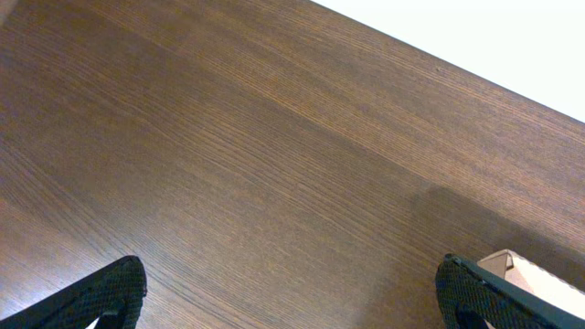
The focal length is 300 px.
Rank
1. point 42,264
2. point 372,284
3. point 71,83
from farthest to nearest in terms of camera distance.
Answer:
point 71,83 → point 42,264 → point 372,284

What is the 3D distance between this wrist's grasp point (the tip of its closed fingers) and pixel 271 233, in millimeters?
277

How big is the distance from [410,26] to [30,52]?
528 mm

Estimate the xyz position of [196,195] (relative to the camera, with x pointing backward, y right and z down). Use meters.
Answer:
(-0.378, -0.124, 0.038)

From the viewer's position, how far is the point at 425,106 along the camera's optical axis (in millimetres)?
377

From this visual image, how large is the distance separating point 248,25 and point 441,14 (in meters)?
0.25

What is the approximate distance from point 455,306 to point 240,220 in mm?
308

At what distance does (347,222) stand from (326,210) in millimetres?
29

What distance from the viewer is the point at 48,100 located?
0.41 m

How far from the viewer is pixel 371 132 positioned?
0.38m

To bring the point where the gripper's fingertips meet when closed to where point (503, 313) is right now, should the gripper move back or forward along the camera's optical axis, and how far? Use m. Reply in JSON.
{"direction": "back", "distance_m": 0.029}

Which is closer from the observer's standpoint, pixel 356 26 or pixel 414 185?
pixel 414 185

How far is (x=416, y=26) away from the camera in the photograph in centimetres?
38.3

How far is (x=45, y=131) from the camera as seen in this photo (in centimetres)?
40.0

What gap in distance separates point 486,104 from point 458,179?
104 millimetres

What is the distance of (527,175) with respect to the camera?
1.181 ft

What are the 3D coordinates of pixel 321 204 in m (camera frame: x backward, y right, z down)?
(-0.368, 0.035, 0.048)

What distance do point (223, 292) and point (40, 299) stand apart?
0.770ft

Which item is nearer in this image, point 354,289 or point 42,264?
point 354,289

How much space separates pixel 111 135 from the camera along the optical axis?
395 mm

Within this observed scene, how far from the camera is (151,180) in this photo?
1.258 ft

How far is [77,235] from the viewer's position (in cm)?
37.9

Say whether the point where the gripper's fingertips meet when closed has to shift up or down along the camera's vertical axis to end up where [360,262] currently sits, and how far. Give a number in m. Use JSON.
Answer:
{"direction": "down", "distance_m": 0.083}

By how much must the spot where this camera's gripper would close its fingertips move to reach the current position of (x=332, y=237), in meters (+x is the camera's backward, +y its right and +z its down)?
(-0.267, 0.048, 0.054)

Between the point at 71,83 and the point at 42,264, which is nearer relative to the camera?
the point at 42,264

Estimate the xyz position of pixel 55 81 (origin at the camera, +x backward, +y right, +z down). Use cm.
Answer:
(-41.0, -33.2, -11.7)

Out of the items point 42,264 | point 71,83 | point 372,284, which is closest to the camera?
point 372,284
